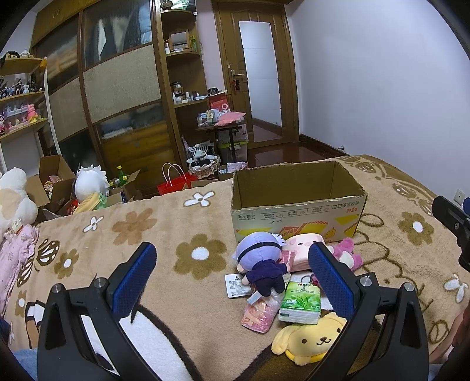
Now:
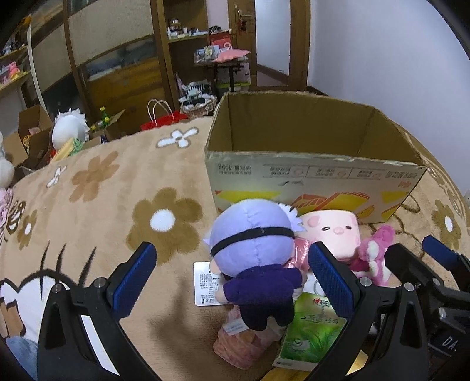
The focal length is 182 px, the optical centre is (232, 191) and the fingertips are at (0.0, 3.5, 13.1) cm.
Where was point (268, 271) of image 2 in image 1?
[267, 263]
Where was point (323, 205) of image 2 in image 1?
[298, 232]
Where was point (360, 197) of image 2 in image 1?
[320, 223]
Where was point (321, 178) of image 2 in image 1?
[291, 216]
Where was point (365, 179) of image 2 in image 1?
[319, 213]
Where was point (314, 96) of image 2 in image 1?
[291, 164]
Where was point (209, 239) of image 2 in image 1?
[235, 255]
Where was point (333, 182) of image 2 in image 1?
[299, 218]
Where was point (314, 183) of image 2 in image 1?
[288, 220]
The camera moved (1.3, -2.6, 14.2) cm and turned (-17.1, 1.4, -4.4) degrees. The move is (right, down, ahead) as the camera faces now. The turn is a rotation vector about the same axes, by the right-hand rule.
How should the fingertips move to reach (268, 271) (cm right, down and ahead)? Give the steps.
Same point in image 1: (267, 263)
Lens distortion: small
With the camera's turn undone = (267, 263) rotated by (17.1, -1.4, 4.4) degrees = (257, 207)
Disparity in y = 207 − 271 = -64 px
Pixels from centre = 207 − 191 = 16 px
Depth = (focal length × move down − pixels from centre × move ahead) ÷ disparity = (182 × (-2.6) − 16 × 14.2) ÷ (-64) = (-473.2 − 227.2) ÷ (-64) = -700.4 ÷ (-64) = 10.9 cm
Right of the camera ≈ 2.3 cm
Down from the camera ≈ 5.3 cm
Offset = (right, down, depth) − fingertips = (2.3, 5.3, 10.9) − (0.0, 3.5, 13.1) = (2.3, 1.8, -2.2) cm
Is that point where the fingertips would close? maybe
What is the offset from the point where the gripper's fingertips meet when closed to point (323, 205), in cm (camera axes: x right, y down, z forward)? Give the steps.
Same point in image 1: (298, 232)
Lens distortion: small
With the camera's turn undone = (298, 232) rotated by (17.1, -1.4, 4.4) degrees = (290, 182)
Disparity in x = 290 − 323 = -33 px
Pixels from centre = 290 − 232 = 58 px
Depth = (focal length × move right − pixels from centre × move ahead) ÷ disparity = (182 × 1.3 − 58 × 14.2) ÷ (-33) = (236.6 − 823.6) ÷ (-33) = -587 ÷ (-33) = 17.8 cm
Right of the camera ≈ 9.8 cm
Down from the camera ≈ 1.5 cm
Offset = (right, down, depth) − fingertips = (9.8, 1.5, 17.8) − (0.0, 3.5, 13.1) = (9.8, -2.0, 4.7) cm
Is that point where the fingertips would close? no
